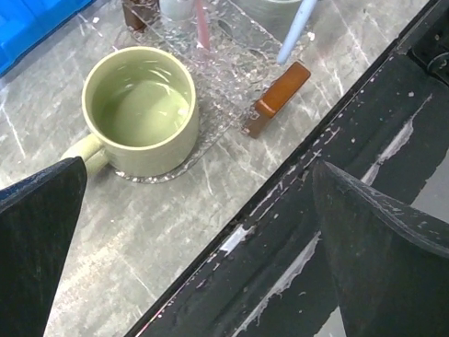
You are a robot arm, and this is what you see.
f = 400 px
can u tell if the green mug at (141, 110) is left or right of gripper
Looks like left.
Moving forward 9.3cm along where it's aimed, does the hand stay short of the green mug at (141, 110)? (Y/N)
Y
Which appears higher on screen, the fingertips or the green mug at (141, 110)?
The green mug at (141, 110) is higher in the picture.
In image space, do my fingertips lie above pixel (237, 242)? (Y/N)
Y.
